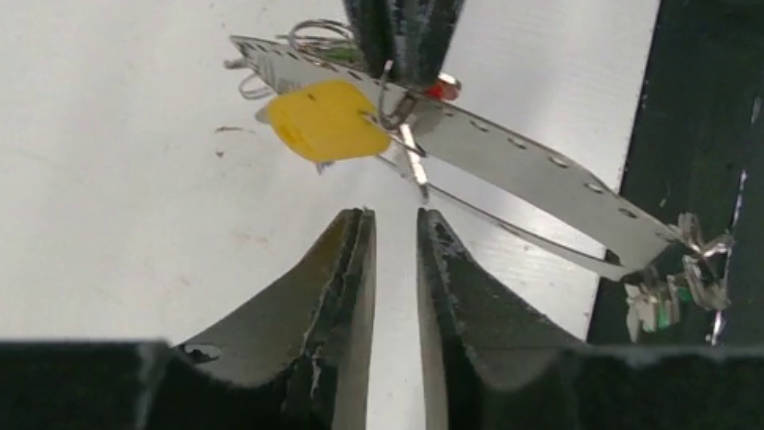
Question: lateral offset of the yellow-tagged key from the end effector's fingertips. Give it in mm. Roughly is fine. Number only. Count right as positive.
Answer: -17

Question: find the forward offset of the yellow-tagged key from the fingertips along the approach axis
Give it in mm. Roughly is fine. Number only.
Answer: 24

